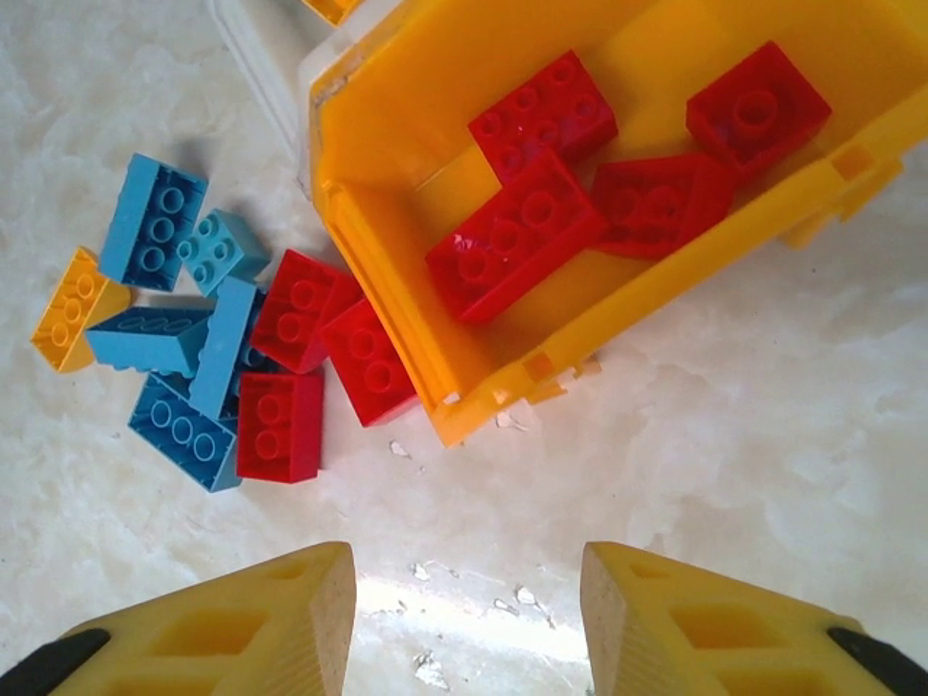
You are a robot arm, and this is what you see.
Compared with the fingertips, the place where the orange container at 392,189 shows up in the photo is higher.
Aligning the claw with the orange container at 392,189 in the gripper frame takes 3.0 centimeters left and 3.0 centimeters up.
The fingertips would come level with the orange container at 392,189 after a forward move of 18.0 centimeters.
